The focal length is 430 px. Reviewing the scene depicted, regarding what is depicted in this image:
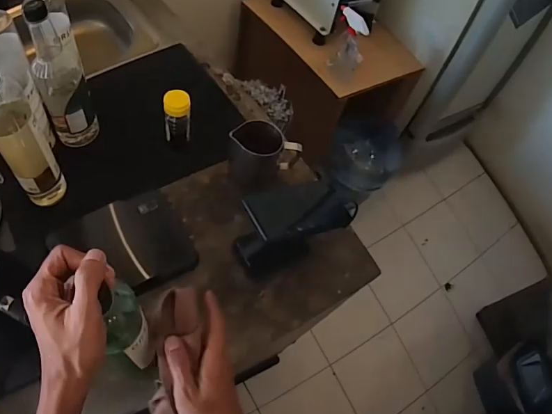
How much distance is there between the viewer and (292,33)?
1.25 metres

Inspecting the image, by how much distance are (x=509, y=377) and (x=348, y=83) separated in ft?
3.57

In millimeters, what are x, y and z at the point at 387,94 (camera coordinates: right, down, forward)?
(370, -358, 1303)

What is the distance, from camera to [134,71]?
78.6 cm

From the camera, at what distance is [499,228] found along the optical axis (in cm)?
176.9

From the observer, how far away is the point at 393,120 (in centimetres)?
134.9

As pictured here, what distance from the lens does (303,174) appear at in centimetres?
71.5

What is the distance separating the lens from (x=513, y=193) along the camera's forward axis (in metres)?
1.76

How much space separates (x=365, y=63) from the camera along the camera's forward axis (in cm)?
123.6

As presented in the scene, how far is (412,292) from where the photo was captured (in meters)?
1.55

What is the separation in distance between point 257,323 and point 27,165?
15.06 inches

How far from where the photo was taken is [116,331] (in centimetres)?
32.6

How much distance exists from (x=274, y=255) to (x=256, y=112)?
0.909ft

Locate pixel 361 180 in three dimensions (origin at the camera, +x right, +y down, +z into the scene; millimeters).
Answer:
(316, -100, 1547)

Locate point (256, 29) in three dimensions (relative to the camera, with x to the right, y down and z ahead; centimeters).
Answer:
(-3.5, -60.4, 138.0)

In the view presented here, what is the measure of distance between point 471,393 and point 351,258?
1.17m
